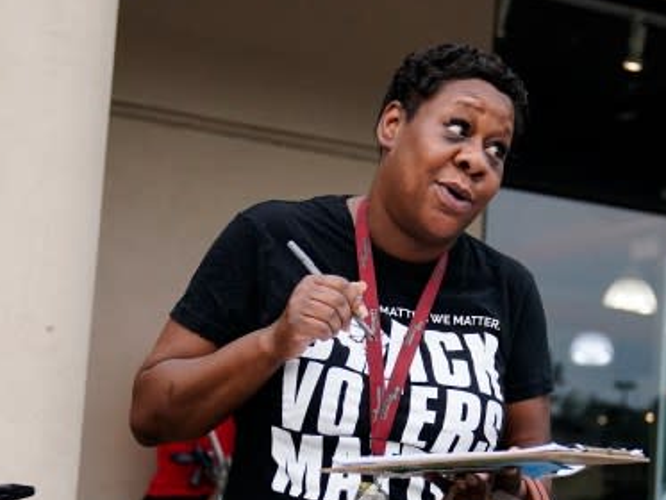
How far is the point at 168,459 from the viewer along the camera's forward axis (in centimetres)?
581

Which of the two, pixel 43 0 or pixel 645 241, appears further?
pixel 645 241

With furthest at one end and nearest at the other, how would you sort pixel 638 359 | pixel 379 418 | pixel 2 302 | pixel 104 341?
pixel 638 359 > pixel 104 341 > pixel 2 302 > pixel 379 418

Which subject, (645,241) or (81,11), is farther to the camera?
(645,241)

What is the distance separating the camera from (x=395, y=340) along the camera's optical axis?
258 centimetres

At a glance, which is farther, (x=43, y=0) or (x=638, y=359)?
(x=638, y=359)

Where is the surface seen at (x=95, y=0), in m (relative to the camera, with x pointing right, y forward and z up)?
(-0.69, 4.50, 0.73)

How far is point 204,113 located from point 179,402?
3938 millimetres

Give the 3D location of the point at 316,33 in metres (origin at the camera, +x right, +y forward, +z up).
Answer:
(-0.07, 6.60, 0.94)

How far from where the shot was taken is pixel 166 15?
6283 millimetres

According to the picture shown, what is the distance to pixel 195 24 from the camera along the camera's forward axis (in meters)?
6.34

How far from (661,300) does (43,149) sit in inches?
159

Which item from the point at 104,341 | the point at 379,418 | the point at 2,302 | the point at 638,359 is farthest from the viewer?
the point at 638,359

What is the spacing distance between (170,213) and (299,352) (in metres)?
3.94

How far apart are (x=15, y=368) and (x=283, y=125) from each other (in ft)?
8.04

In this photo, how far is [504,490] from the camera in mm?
2359

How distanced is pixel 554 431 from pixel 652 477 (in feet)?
2.00

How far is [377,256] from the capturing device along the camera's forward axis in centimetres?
267

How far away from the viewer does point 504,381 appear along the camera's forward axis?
277cm

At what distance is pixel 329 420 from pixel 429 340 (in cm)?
24

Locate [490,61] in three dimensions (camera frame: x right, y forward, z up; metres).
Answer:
(0.29, 2.74, 0.34)

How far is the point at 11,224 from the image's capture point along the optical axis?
4.31 metres

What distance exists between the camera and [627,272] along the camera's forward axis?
7448mm
